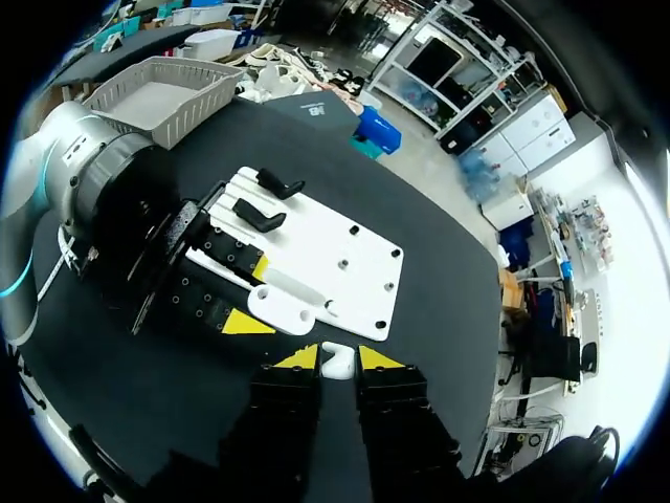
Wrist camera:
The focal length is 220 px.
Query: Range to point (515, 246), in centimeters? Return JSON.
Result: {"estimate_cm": 205.2}
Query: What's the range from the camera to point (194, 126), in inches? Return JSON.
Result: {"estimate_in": 10.9}
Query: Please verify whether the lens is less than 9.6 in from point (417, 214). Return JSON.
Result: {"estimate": false}
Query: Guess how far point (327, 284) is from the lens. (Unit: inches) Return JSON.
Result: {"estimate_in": 11.4}
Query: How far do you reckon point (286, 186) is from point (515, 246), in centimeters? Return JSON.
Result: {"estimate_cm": 282.4}
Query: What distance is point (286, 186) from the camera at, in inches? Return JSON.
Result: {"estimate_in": 11.8}
